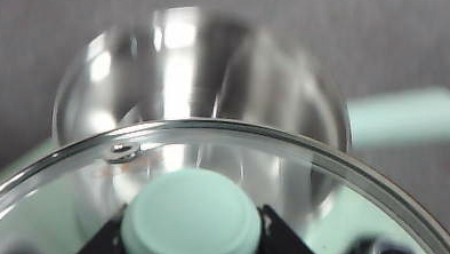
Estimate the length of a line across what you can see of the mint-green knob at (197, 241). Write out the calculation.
True size ~ 2.6 cm
Edge pixels: (123, 241), (258, 241)
Size in pixels = 258 - 123 = 135 px
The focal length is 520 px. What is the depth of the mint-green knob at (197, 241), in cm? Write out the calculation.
Distance from the camera = focal length * true size / size in pixels = 520 * 2.6 / 135 = 10.0 cm
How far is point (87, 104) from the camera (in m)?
0.280
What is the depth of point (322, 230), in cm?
33.3
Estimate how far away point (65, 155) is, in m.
0.170
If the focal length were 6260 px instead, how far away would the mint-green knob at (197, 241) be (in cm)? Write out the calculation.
Distance from the camera = focal length * true size / size in pixels = 6260 * 2.6 / 135 = 120.6 cm
